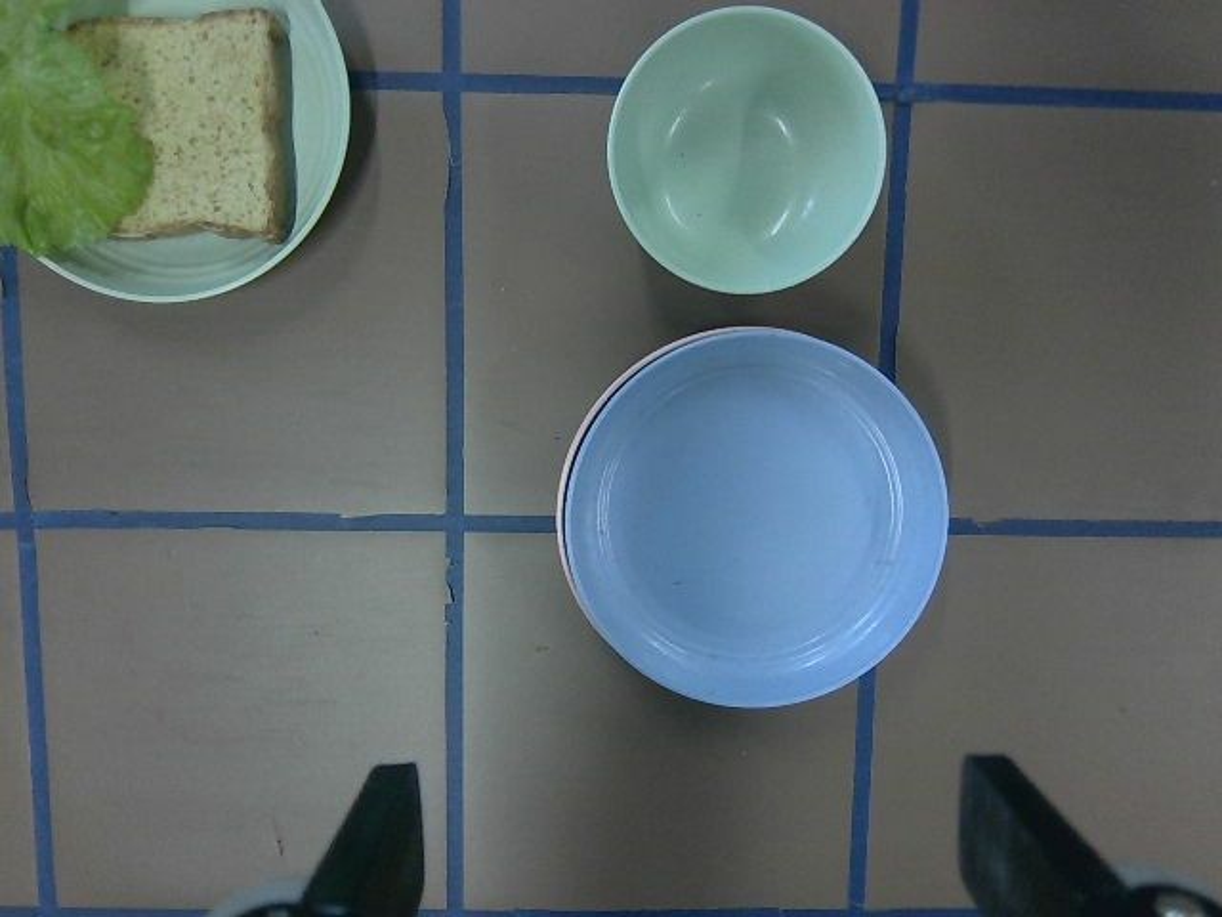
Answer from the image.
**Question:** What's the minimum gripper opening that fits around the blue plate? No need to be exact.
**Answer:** 21 cm

